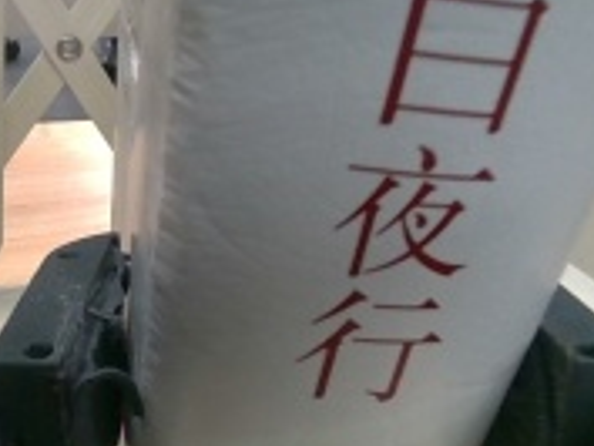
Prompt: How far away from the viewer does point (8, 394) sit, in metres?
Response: 0.070m

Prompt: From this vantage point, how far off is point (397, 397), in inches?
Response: 2.9in

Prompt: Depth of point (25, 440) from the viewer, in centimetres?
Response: 7.0cm

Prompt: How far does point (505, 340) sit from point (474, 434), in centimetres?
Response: 1.5cm

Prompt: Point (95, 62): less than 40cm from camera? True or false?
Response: True

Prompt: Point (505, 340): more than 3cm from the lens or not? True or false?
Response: True

